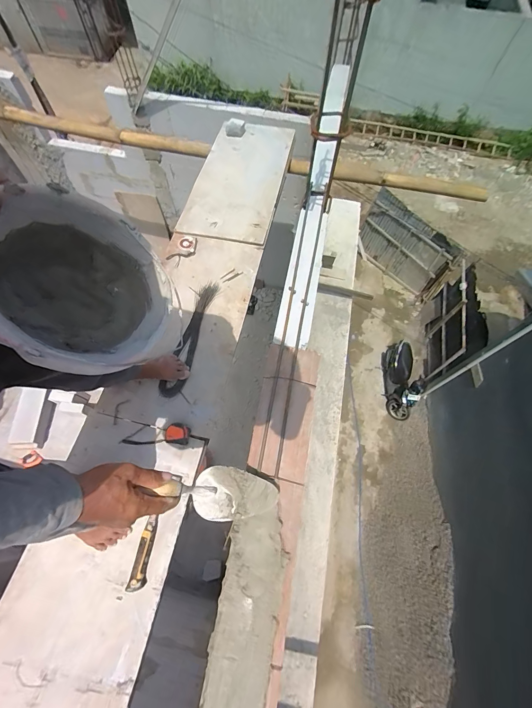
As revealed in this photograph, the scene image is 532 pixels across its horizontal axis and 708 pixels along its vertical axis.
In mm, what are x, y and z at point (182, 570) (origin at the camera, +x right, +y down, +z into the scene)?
(-610, 1590, 2318)

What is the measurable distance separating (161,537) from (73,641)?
0.923ft

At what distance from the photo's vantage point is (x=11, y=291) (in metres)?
0.458

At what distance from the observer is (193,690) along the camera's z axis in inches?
47.72

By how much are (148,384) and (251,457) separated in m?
0.625

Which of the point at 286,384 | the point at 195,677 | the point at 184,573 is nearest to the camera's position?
the point at 286,384

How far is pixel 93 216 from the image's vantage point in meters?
0.442

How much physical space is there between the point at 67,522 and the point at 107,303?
33.4cm

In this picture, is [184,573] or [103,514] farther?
[184,573]

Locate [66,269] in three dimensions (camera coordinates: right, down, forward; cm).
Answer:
(-33.7, -14.2, 53.1)

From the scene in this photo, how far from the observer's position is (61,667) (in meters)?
0.741

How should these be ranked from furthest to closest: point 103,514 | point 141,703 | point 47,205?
1. point 141,703
2. point 47,205
3. point 103,514

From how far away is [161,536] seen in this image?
86.6cm

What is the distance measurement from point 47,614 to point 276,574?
705 mm

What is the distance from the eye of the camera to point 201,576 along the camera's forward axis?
2.283 m

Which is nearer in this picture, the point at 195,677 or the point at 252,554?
the point at 252,554

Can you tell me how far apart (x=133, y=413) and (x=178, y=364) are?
208 millimetres

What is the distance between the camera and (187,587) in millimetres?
2258

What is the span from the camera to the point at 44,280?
1.655 feet

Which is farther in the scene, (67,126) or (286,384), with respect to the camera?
(67,126)

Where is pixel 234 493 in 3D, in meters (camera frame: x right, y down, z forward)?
(-0.050, 0.220, 0.499)

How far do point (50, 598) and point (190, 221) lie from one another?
4.476 ft

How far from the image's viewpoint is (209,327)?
1145 mm
